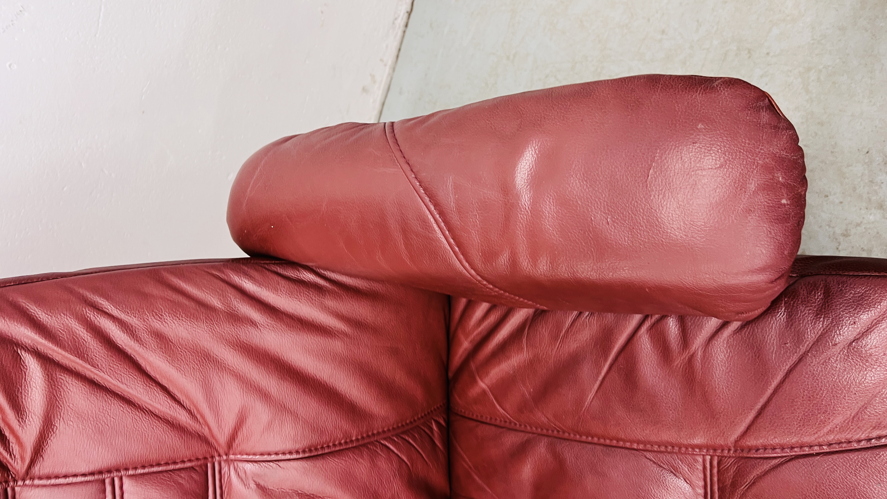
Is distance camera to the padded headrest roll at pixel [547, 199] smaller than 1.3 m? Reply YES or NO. YES
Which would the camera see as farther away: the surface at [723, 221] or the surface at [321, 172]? the surface at [321, 172]
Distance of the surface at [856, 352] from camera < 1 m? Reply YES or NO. YES
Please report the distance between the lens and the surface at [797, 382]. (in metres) 0.586 m
